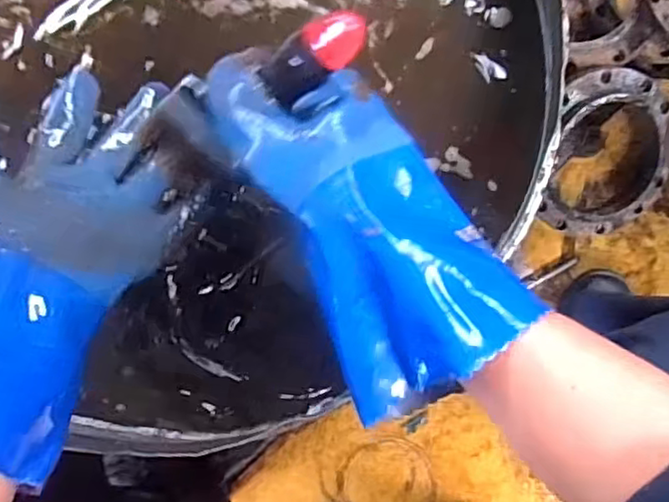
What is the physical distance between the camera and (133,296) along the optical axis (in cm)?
51.1

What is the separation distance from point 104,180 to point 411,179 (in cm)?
21.1

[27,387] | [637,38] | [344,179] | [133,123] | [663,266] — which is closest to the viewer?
[344,179]

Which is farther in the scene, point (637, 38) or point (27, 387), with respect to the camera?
point (637, 38)

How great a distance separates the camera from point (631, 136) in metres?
0.779

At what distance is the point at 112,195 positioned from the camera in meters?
0.433

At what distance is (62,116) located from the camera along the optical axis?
453 mm

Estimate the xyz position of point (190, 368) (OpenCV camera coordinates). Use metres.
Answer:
(-0.106, 0.089, 0.502)

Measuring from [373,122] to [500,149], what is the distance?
0.179 m

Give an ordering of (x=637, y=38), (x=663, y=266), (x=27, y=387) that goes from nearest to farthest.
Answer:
(x=27, y=387)
(x=637, y=38)
(x=663, y=266)

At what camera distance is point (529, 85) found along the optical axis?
0.476 m

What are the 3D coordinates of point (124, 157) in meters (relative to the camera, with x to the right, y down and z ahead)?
(-0.137, -0.062, 0.454)

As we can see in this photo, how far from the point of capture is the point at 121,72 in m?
0.538

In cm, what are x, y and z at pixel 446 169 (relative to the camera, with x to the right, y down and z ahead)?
(8.6, -6.2, 47.9)

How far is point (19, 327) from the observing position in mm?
363

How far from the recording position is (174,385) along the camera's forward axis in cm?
50.2

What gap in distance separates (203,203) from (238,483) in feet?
1.582

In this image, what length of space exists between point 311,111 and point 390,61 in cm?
18.5

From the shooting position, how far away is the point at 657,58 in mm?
725

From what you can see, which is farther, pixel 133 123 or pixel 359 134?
pixel 133 123

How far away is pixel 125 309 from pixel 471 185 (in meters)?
0.277

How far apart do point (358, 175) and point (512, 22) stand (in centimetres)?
25.0

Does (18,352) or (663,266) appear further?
(663,266)
